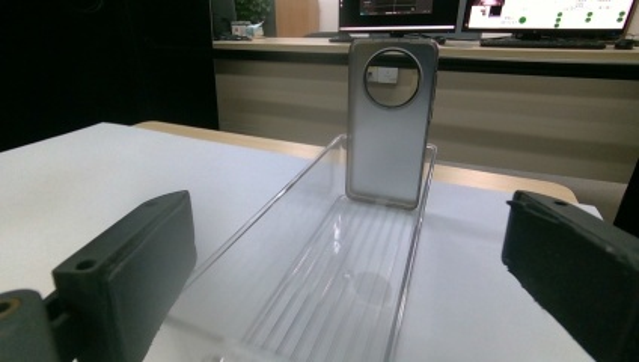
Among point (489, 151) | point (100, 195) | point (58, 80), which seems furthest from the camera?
point (489, 151)

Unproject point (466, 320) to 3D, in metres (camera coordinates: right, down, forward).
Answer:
(0.099, 0.094, 0.218)

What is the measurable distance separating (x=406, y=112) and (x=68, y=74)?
0.968m

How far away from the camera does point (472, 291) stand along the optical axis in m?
0.241

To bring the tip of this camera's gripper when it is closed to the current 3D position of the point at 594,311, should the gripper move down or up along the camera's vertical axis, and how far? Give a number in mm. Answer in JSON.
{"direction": "down", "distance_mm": 20}

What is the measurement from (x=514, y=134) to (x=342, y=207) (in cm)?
130.6

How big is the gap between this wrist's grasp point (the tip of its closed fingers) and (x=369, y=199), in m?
0.248

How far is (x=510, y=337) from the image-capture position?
20.7 centimetres

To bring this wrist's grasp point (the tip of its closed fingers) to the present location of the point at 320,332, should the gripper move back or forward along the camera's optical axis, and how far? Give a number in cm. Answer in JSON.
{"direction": "forward", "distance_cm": 9.8}

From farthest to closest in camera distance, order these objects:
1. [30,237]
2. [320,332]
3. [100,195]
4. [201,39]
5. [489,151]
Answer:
1. [489,151]
2. [201,39]
3. [100,195]
4. [30,237]
5. [320,332]

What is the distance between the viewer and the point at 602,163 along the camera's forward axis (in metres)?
1.290

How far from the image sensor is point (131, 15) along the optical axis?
3.397ft

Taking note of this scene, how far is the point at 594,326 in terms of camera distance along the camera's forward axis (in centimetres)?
6.6

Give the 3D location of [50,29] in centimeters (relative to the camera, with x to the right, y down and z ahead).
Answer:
(-67.9, -38.2, 82.3)

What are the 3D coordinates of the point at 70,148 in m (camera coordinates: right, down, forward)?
(-0.396, -0.050, 0.518)

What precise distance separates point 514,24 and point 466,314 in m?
1.618

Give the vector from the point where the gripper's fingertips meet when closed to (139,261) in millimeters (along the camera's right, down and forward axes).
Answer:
(-43, 9, -51)

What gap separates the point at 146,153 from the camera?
49.3cm

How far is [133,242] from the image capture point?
6.2 centimetres

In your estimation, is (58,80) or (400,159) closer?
(400,159)

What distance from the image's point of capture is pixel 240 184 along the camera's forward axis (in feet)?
1.311

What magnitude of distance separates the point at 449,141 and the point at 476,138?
0.364ft

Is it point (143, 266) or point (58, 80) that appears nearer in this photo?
point (143, 266)

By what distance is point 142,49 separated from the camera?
1.085 meters

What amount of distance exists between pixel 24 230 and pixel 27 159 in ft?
0.759

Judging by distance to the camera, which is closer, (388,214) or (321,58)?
(388,214)

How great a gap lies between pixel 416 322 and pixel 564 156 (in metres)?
1.465
